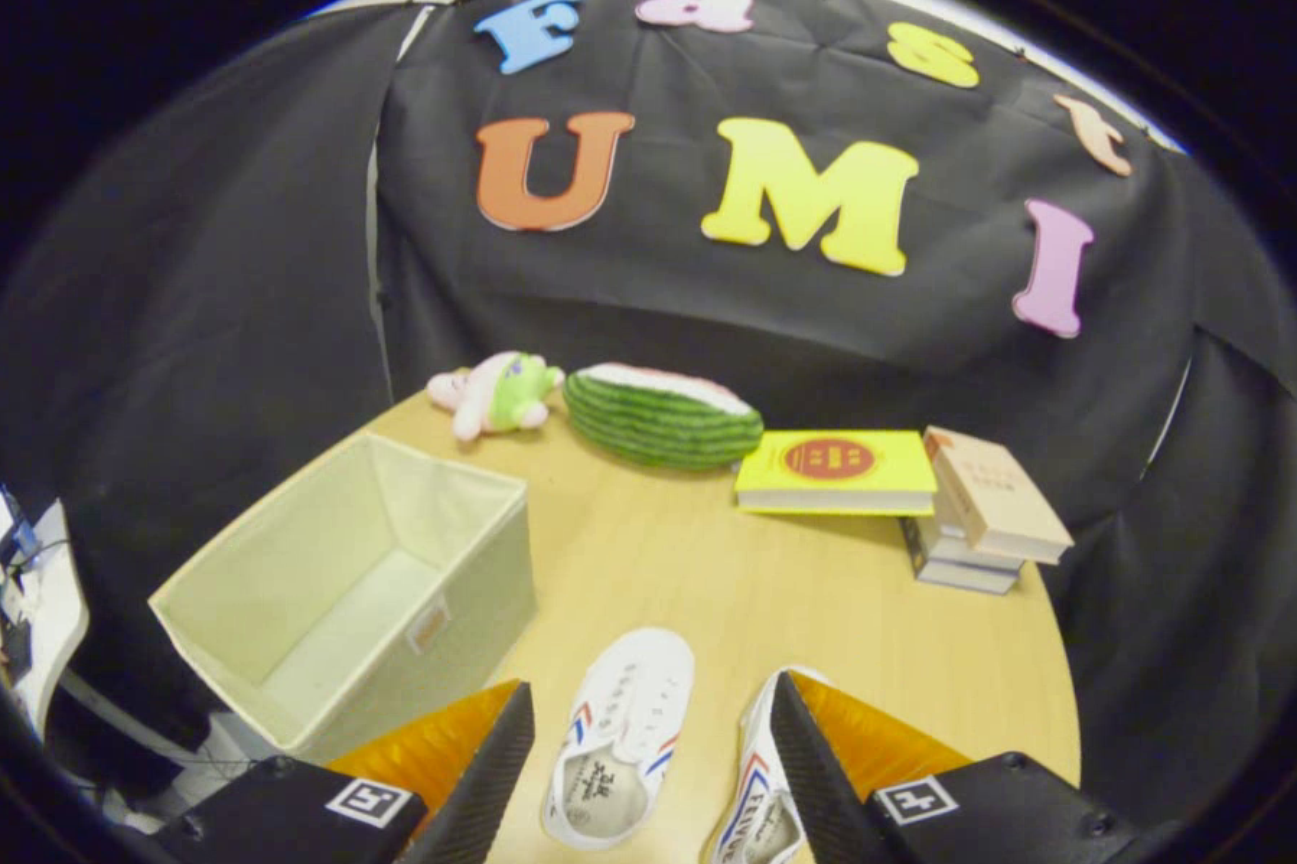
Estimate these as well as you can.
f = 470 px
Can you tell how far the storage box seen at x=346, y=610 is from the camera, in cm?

It's 39.5 centimetres away.

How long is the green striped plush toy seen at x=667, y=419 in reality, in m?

0.286 metres, roughly.

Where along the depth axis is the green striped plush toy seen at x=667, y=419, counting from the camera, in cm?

I'd say 60.5 centimetres.

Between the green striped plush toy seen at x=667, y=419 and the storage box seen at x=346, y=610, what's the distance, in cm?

47.1 centimetres

